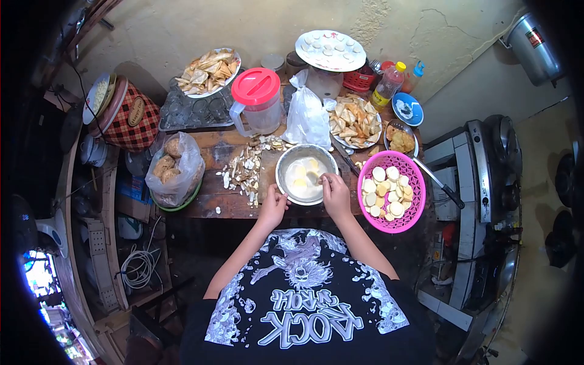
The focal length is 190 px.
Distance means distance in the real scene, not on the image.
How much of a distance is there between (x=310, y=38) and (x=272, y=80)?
0.731 ft

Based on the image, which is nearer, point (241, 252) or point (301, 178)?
point (241, 252)

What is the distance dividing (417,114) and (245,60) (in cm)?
74.8

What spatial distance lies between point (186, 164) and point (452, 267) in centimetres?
207.9

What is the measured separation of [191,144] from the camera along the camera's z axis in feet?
1.642

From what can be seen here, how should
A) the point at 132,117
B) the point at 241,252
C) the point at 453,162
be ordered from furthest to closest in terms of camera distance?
the point at 453,162
the point at 132,117
the point at 241,252

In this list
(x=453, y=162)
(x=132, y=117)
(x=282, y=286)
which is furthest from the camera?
(x=453, y=162)

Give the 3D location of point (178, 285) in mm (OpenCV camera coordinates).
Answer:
(-999, 841, 1131)

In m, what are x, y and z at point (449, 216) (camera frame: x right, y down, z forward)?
(1.362, 0.300, 1.278)

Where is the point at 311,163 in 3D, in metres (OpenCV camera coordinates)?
(0.038, -0.063, 0.604)

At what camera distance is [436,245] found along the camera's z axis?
4.668 ft

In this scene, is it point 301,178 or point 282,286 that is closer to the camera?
point 282,286

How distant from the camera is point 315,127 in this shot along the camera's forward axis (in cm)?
58.3

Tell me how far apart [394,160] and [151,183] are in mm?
826

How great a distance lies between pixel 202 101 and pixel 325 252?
0.634 metres

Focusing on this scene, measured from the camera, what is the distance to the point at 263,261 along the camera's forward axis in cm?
29.6

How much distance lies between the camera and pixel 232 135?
0.654 metres

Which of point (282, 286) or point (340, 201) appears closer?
point (282, 286)

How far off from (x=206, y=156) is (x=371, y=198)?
0.611 m

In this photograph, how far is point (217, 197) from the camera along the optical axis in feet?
2.000

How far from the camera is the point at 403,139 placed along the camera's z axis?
575 mm

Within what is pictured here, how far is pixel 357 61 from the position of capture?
45.2 cm

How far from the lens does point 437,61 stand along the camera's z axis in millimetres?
494
